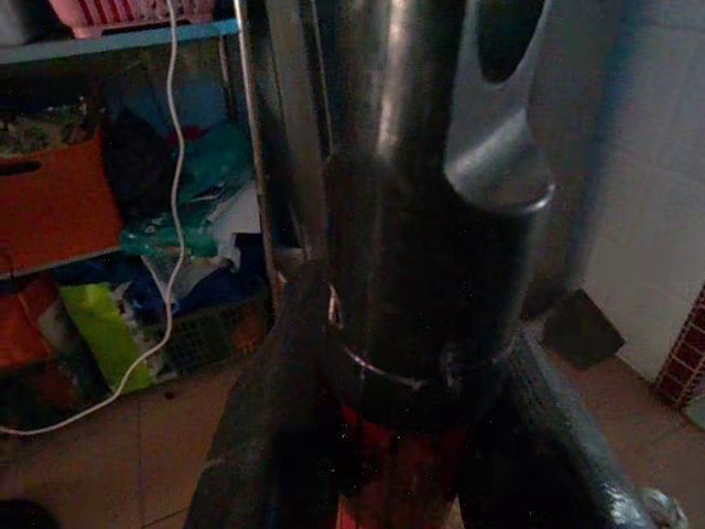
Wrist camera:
Question: what is distance of pixel (x=282, y=128) to the camera
(in m)
Answer: ~0.938 meters

Question: what is distance of pixel (x=52, y=395) to the camera
(in m)
Answer: ~0.961 meters

Question: what is distance of pixel (x=237, y=310) to the camera
(in m)
Answer: ~1.041 meters

